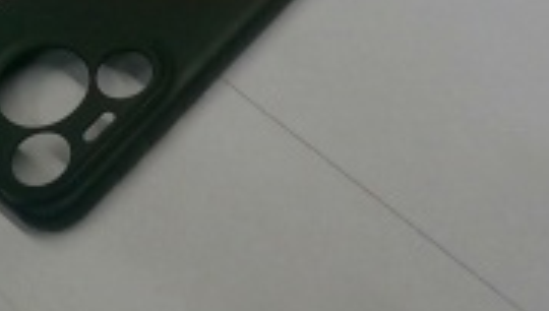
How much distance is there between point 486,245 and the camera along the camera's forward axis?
18.1cm

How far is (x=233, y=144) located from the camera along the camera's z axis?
20.0 cm

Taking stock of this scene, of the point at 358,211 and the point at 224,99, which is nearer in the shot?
the point at 358,211

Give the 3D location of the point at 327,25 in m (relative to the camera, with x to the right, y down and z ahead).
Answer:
(0.017, -0.042, 0.220)

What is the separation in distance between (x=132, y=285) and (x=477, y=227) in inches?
3.80

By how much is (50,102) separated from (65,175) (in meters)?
0.032

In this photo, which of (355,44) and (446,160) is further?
(355,44)

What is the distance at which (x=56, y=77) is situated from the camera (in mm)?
207

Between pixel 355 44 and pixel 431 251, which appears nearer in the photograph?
pixel 431 251

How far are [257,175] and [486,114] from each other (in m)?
0.070

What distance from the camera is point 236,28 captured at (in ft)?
0.686

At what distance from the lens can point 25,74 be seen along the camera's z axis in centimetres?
20.7

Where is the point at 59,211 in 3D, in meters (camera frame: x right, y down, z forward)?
(-0.061, 0.016, 0.183)

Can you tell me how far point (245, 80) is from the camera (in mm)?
211

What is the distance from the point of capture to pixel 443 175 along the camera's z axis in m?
0.192

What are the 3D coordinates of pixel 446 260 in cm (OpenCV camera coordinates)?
(4.6, 2.9, 17.9)

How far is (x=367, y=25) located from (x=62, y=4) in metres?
0.099

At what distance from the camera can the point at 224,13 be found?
0.694 ft

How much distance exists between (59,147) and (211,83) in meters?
0.051

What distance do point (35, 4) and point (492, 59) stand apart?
5.77 inches

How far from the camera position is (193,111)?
0.207 meters
